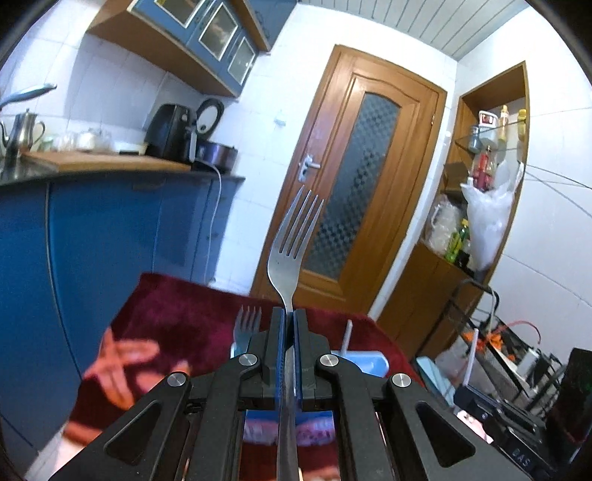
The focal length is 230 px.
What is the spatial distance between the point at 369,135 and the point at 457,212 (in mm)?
719

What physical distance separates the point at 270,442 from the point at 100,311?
68.7 cm

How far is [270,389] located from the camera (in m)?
0.065

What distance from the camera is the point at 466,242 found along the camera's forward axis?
0.904 meters

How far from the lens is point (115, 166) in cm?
44.0

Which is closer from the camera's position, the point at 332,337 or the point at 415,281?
the point at 332,337

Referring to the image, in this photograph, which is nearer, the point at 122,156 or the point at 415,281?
the point at 122,156

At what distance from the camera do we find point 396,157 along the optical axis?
1.331 meters

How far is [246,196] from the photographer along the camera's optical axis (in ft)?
4.920

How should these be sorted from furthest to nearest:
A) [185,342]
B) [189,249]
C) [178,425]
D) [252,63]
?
1. [252,63]
2. [189,249]
3. [185,342]
4. [178,425]

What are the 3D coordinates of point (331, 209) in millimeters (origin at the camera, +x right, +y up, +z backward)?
(224, 198, -1450)

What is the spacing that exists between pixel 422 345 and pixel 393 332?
0.650 meters

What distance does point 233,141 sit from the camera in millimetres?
1420

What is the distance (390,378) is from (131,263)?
841 millimetres

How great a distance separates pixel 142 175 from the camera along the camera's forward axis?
0.578m

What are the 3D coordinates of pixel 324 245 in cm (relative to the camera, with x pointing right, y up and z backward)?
(18.7, -3.4, -150.9)

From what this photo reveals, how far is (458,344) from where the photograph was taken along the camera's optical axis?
61.2cm
